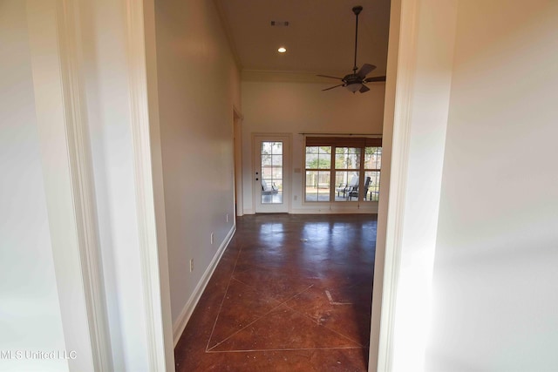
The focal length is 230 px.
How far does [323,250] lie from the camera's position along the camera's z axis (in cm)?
340

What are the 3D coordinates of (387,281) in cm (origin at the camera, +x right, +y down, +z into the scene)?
(55, 49, 116)

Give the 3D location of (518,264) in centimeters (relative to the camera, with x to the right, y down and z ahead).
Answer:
(78, 26, 74)

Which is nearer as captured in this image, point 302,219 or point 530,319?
point 530,319

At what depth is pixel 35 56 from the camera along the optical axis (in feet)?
2.91

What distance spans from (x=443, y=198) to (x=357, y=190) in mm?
4995

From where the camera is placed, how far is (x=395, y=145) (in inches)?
41.6

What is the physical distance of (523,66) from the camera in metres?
0.72

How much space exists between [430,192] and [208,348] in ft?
5.61

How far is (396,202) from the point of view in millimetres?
1086

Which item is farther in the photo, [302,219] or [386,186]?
[302,219]

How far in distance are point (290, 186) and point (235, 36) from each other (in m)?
3.34

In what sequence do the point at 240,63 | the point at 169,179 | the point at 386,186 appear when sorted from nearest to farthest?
1. the point at 386,186
2. the point at 169,179
3. the point at 240,63

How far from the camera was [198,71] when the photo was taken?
85.8 inches

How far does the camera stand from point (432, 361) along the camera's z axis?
3.71ft

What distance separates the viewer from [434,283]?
43.6 inches

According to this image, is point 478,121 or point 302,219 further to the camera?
point 302,219

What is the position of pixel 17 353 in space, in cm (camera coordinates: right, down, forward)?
(-131, 84, 113)

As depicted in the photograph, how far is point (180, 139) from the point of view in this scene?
1.76 m

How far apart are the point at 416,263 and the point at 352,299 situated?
4.15ft

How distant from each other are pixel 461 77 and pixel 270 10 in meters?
3.00

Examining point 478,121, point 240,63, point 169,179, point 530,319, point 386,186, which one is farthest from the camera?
point 240,63

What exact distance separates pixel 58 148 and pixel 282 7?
3.18 m
